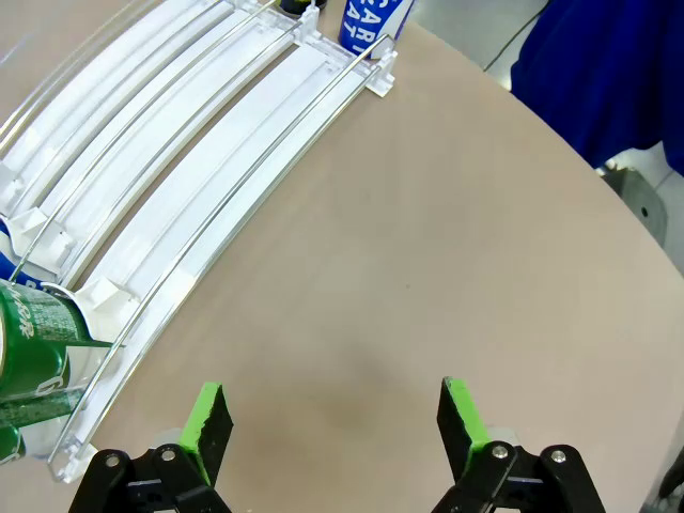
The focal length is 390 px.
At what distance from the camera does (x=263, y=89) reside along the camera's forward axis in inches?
10.88

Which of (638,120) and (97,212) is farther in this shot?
(638,120)

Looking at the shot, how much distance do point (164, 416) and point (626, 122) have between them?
0.697 m

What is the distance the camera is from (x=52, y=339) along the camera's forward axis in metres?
0.134

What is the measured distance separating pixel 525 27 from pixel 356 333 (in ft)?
6.866

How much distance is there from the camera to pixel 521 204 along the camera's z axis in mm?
301

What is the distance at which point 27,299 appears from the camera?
0.126 m

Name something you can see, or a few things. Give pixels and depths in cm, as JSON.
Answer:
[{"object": "green can", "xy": [27, 341], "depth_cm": 11.4}]

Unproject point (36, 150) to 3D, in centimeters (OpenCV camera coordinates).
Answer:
(-24.8, -9.4, 23.5)

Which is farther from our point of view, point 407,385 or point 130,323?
point 407,385

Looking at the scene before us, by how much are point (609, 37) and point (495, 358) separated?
483 mm

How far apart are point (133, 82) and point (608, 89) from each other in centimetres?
61.7

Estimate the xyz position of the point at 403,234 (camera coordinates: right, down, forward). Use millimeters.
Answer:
(43, -23, 277)

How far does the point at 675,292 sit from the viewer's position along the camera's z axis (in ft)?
1.065

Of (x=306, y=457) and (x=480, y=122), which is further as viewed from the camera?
(x=480, y=122)

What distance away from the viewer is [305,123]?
275 millimetres

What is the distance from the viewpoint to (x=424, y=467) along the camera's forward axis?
0.247 meters

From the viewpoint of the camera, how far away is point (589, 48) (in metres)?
0.429
